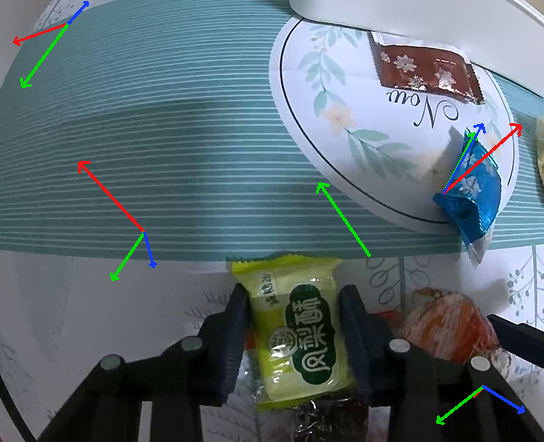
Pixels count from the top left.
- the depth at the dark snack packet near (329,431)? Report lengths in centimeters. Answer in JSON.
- {"value_cm": 10.1}
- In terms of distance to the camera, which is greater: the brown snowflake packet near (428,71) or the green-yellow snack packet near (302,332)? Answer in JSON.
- {"value": "brown snowflake packet"}
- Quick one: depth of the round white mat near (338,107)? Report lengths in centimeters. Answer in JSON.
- {"value_cm": 14.6}
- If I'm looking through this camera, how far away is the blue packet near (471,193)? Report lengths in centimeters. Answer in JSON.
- {"value_cm": 11.4}
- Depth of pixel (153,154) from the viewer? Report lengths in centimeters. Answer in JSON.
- {"value_cm": 13.8}
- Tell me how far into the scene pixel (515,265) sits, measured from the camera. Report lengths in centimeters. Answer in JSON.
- {"value_cm": 13.3}
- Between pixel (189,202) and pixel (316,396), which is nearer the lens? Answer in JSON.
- {"value": "pixel (316,396)"}
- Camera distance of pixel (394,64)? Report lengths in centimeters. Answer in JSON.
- {"value_cm": 14.9}
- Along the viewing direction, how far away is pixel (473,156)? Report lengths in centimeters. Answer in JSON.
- {"value_cm": 12.5}
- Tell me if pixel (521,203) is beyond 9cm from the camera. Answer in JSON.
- {"value": true}
